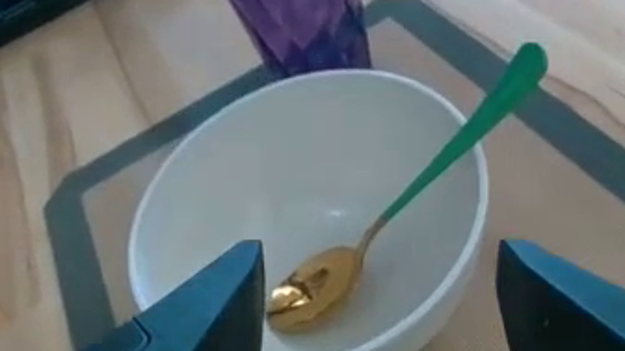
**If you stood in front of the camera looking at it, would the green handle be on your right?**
No.

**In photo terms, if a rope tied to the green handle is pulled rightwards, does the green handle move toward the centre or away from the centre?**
Away from the centre.

